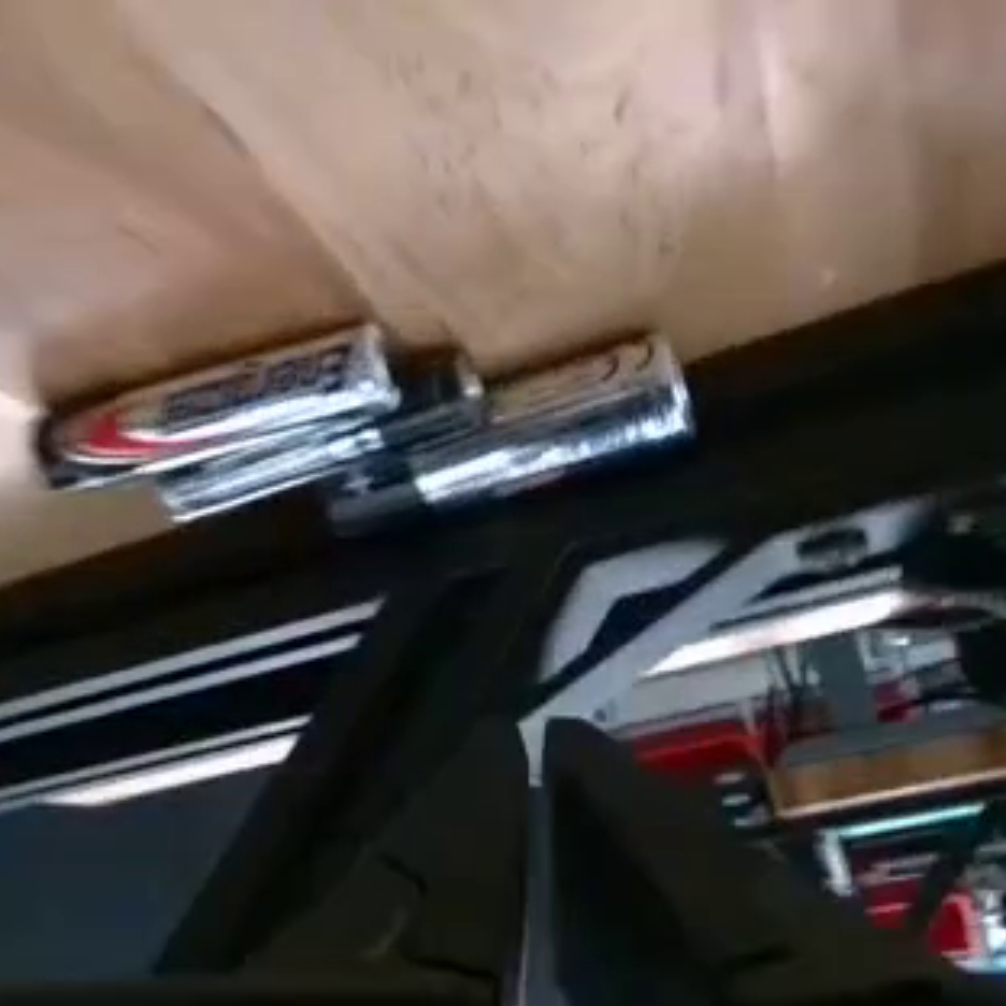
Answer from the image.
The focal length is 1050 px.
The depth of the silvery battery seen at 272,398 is 5.0 inches.
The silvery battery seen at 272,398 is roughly 0.4 inches across.
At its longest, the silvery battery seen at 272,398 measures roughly 1.8 inches.
